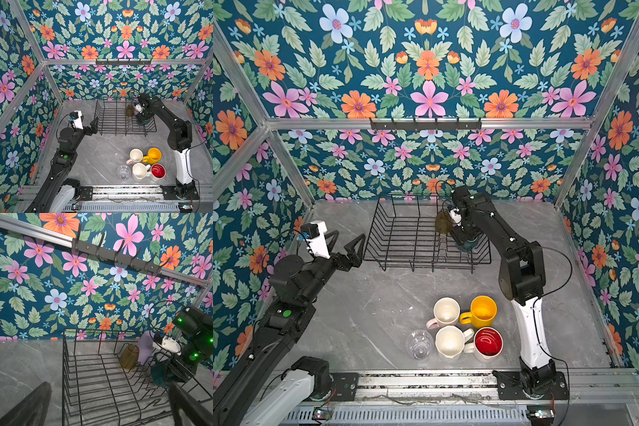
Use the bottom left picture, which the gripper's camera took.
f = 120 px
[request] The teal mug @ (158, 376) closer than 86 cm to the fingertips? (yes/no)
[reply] yes
